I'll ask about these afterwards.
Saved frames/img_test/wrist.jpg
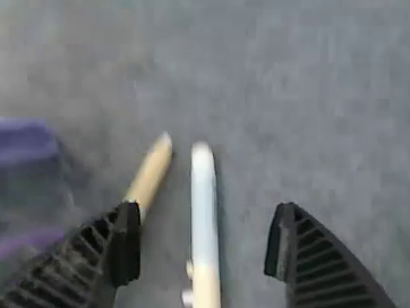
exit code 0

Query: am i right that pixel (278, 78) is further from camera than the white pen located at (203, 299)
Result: yep
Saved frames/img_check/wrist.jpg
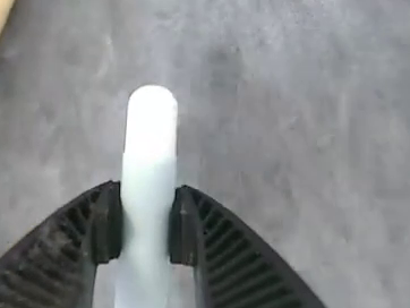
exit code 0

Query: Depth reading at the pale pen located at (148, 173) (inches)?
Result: Around 4.8 inches.
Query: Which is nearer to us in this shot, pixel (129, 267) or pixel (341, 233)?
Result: That would be pixel (129, 267).
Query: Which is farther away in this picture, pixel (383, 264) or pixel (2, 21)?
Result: Pixel (383, 264), by depth.
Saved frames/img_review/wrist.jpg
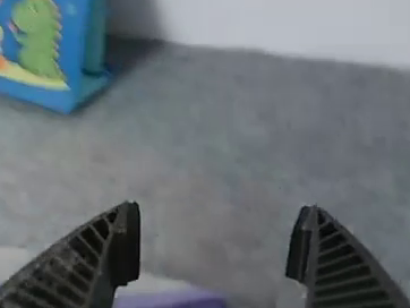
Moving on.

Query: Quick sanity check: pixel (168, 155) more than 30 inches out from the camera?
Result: nope
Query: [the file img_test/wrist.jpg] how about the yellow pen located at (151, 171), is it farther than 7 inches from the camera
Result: yep
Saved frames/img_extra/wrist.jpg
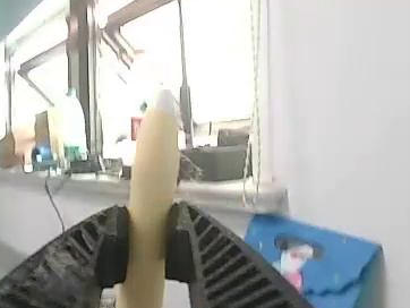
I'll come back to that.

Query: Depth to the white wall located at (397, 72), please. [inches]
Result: 21.1 inches.
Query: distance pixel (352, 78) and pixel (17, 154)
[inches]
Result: My estimate is 58.6 inches.
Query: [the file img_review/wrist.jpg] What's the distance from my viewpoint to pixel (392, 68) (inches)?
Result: Maybe 18.4 inches.
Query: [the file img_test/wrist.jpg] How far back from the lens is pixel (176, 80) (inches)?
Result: Somewhere near 11.5 inches.
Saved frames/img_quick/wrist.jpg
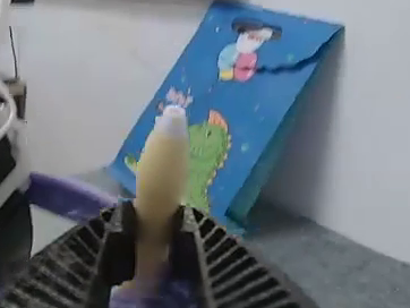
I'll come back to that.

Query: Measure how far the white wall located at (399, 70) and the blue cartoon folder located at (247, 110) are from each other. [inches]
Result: That's roughly 5.8 inches.
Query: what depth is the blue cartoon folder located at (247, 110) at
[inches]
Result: It's 20.8 inches away.
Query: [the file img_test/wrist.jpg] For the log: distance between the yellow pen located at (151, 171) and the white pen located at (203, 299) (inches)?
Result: It's about 2.7 inches.
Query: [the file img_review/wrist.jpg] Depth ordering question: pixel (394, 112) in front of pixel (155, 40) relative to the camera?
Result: yep
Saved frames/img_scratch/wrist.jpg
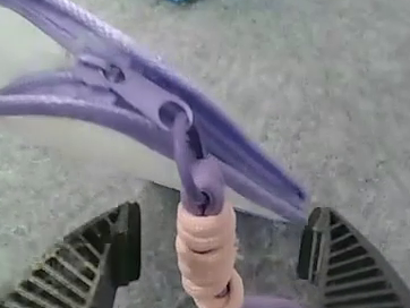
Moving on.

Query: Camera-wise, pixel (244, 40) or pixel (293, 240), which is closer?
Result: Pixel (293, 240) is nearer.
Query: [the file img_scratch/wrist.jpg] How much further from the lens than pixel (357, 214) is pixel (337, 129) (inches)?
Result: My estimate is 1.9 inches.
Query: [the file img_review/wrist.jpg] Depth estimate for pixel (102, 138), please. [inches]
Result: About 19.2 inches from the camera.
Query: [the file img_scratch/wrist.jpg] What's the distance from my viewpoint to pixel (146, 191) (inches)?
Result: About 12.8 inches.
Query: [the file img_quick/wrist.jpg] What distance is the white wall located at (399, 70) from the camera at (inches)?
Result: Around 18.6 inches.
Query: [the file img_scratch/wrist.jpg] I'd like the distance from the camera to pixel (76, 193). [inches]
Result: Maybe 13.0 inches.
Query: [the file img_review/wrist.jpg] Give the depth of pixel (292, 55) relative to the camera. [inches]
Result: Looks like 20.4 inches.
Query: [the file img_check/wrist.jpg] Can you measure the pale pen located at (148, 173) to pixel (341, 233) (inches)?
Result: Estimated: 2.8 inches.
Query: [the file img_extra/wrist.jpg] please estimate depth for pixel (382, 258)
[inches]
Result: Roughly 21.9 inches.
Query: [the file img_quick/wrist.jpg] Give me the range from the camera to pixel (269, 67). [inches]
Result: 20.9 inches from the camera.
